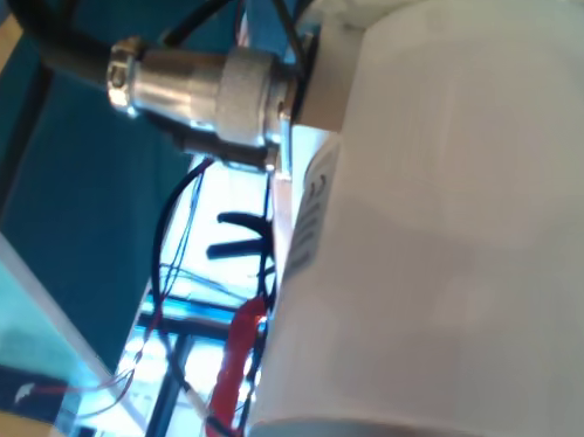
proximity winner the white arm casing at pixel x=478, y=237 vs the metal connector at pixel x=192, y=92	the white arm casing
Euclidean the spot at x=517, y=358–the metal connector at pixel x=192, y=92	4.2 in
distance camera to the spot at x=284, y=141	7.1 in
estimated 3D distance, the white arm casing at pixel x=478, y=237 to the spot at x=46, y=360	19.9 in
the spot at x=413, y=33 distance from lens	6.7 in
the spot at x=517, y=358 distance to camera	4.8 in
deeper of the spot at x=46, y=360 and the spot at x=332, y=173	the spot at x=46, y=360
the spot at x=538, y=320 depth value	4.9 in
